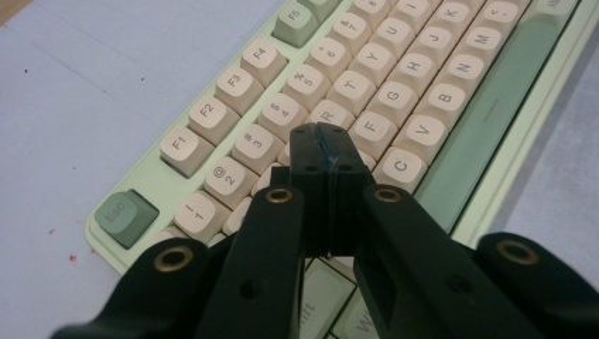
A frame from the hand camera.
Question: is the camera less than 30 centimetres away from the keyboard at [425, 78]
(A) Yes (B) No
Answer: A

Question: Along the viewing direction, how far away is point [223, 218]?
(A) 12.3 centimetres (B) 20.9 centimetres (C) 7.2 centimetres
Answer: A

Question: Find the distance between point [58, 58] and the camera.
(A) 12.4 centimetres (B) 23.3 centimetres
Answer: B

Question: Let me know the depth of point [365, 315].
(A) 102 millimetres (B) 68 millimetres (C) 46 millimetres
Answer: A

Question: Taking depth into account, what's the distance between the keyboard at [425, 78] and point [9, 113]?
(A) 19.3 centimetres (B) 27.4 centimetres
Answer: B

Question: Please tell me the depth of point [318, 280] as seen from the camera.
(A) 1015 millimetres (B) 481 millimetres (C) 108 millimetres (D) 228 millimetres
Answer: C

